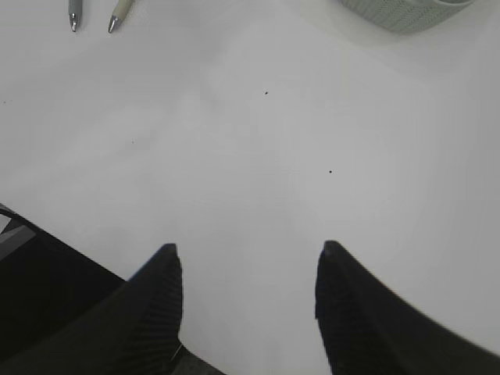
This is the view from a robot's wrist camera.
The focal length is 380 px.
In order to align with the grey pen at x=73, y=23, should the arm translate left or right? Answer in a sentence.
With respect to the fingers, the grey pen at x=73, y=23 is located on the left.

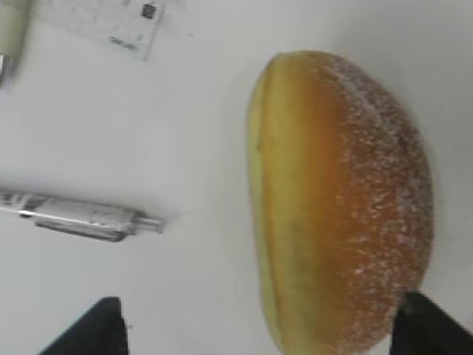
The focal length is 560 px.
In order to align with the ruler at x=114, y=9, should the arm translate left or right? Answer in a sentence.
With respect to the fingers, the ruler at x=114, y=9 is located on the left.

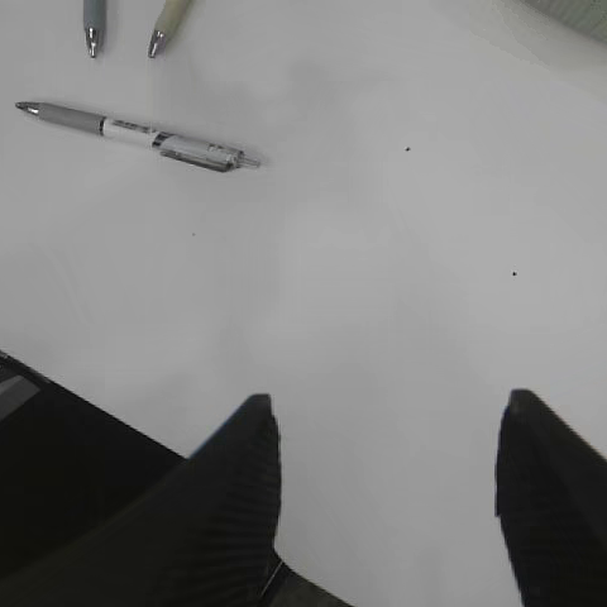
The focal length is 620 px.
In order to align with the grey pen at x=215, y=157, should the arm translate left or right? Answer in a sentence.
With respect to the fingers, the grey pen at x=215, y=157 is located on the left.

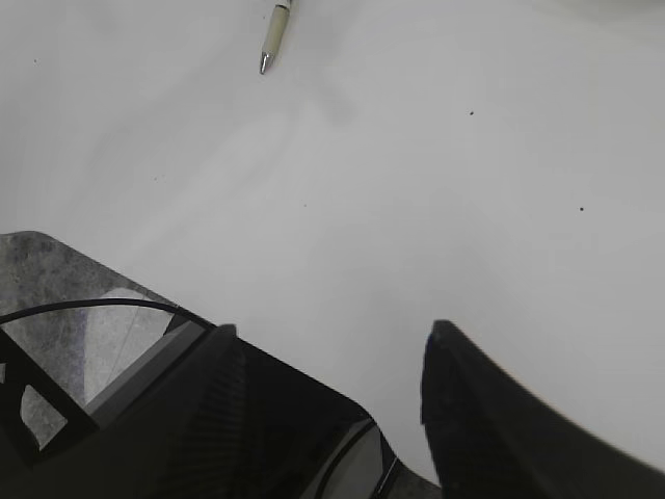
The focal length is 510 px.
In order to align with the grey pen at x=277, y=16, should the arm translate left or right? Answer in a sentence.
With respect to the fingers, the grey pen at x=277, y=16 is located on the left.

